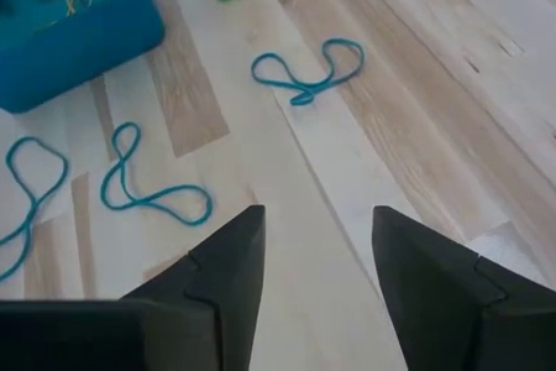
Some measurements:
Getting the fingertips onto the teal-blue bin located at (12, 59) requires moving 234 millimetres to the left, 10 millimetres up and 238 millimetres forward.
